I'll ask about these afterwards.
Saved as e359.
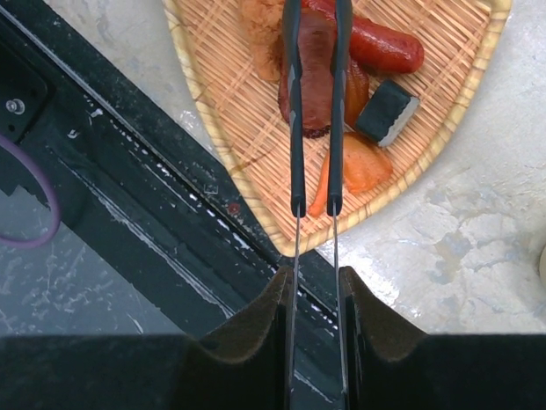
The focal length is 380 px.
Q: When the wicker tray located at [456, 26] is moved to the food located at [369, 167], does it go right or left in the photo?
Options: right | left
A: left
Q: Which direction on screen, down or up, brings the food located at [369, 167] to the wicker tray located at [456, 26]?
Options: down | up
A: up
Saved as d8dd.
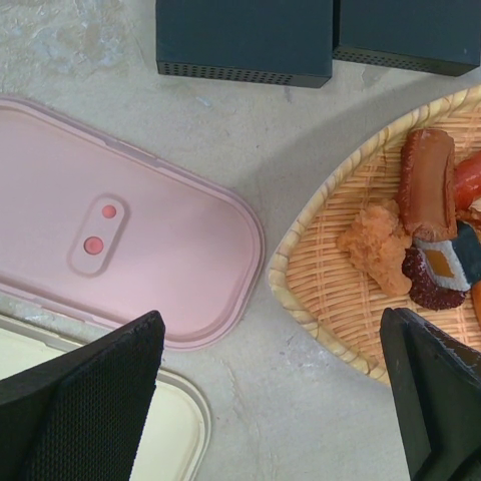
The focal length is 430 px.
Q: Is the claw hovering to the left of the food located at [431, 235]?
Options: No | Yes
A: Yes
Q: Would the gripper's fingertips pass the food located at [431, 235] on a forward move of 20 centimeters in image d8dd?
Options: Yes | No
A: Yes
